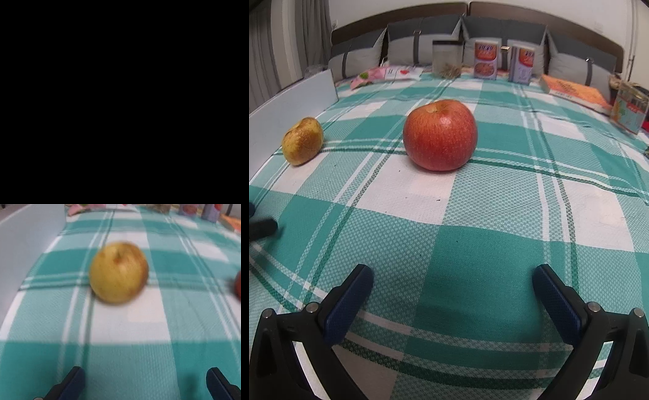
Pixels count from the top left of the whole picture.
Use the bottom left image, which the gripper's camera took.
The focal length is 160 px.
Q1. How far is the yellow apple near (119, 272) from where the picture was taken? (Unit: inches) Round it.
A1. It's roughly 6 inches from the lens.

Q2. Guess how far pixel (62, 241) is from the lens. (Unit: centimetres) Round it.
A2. Approximately 29 centimetres.

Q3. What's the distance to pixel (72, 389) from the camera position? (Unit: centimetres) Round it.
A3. Around 9 centimetres.

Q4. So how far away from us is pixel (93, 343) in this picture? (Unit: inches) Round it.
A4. Depth: 5 inches.

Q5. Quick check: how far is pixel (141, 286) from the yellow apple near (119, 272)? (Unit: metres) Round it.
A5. That's roughly 0.03 metres.

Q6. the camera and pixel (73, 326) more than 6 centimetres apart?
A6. yes

